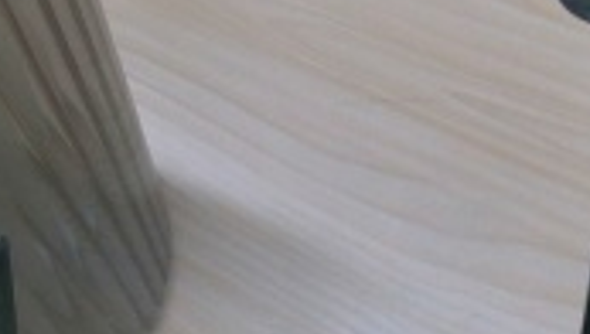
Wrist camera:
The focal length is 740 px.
**In this picture, how far from the camera is the point at (271, 32)?**
385 millimeters.

**Please determine how far apart the point at (325, 253) and the point at (458, 148) are.**
79 millimeters.

**Report the point-to-point distance between the point at (284, 100) and the point at (161, 315).**
120 millimeters.

**Determine whether the point at (161, 315) or the point at (342, 25) is closer to the camera.**
The point at (161, 315).

**More than 500 millimeters between the camera and the point at (458, 148)? (Y/N)**
N.

**What's the distance from my viewpoint to the point at (15, 83)?**
178 millimeters.

**Let me check the distance from the point at (15, 83) to the point at (342, 25).**
231 millimeters.

**Could you estimate how far the point at (284, 100) is from the camera?**
363 millimeters.

